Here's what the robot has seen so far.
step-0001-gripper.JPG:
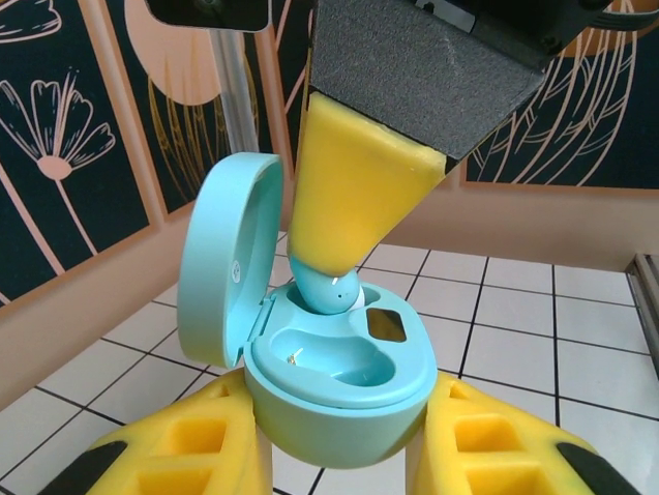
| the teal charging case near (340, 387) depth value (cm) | 7.0 |
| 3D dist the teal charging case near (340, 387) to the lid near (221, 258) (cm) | 3.0 |
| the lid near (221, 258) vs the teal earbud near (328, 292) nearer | lid |
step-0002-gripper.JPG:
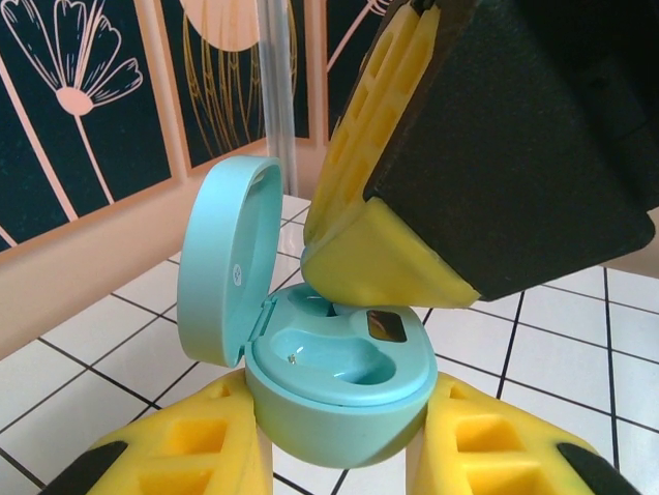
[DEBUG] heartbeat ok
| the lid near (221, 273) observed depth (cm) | 7.0 |
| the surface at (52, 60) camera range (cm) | 44.7 |
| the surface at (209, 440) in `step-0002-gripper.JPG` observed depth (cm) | 7.1 |
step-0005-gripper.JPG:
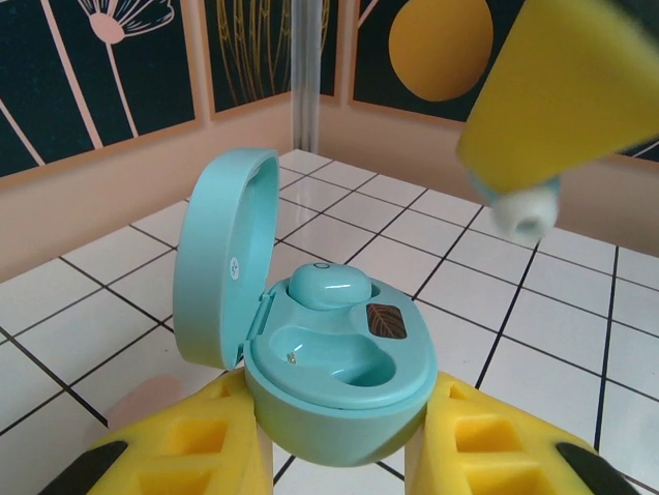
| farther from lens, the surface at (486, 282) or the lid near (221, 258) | surface at (486, 282) |
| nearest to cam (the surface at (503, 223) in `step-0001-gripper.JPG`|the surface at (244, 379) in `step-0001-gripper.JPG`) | surface at (244, 379) in `step-0001-gripper.JPG` |
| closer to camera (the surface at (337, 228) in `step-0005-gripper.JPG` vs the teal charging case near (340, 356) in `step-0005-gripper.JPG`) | teal charging case near (340, 356) in `step-0005-gripper.JPG` |
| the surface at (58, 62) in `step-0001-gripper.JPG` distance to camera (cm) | 52.3 |
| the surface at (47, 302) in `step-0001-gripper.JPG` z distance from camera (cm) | 54.1 |
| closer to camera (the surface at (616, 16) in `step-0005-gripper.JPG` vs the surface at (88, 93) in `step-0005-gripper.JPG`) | surface at (616, 16) in `step-0005-gripper.JPG` |
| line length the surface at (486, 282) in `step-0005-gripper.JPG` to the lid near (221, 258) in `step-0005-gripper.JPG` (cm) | 49.1 |
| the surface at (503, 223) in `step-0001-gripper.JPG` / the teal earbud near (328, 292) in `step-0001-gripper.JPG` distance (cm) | 71.1 |
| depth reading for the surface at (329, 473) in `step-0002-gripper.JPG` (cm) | 34.1 |
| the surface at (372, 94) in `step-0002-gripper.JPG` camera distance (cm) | 9.2 |
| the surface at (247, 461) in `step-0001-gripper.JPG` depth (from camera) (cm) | 6.1 |
